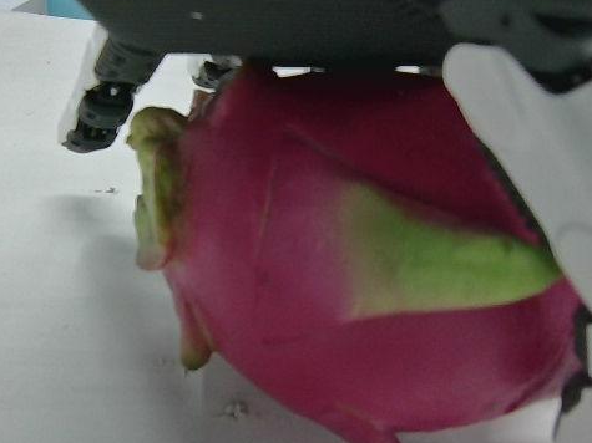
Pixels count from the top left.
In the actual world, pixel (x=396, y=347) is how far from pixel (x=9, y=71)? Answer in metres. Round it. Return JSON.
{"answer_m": 0.37}

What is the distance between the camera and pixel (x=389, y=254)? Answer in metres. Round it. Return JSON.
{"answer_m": 0.11}

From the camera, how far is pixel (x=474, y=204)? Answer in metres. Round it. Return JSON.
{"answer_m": 0.11}

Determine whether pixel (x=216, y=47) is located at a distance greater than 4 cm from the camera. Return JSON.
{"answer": true}

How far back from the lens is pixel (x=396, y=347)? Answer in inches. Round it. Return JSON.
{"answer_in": 4}

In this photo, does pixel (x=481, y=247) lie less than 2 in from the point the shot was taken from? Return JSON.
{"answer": false}

